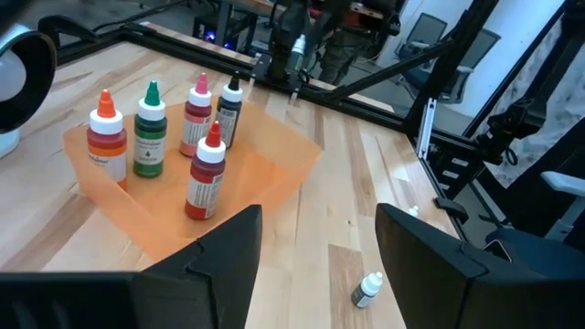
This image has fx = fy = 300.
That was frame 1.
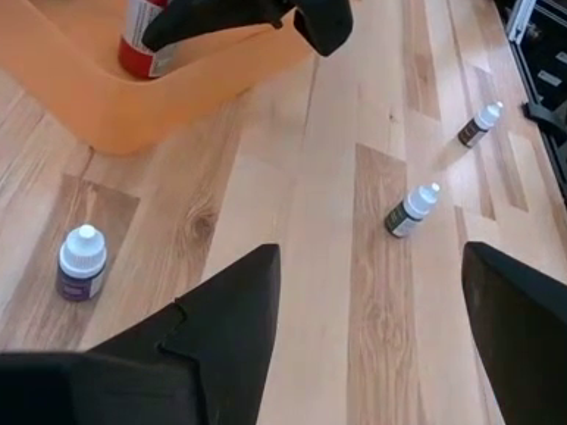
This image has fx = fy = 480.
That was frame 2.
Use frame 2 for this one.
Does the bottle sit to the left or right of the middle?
right
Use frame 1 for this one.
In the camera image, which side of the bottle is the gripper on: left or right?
right
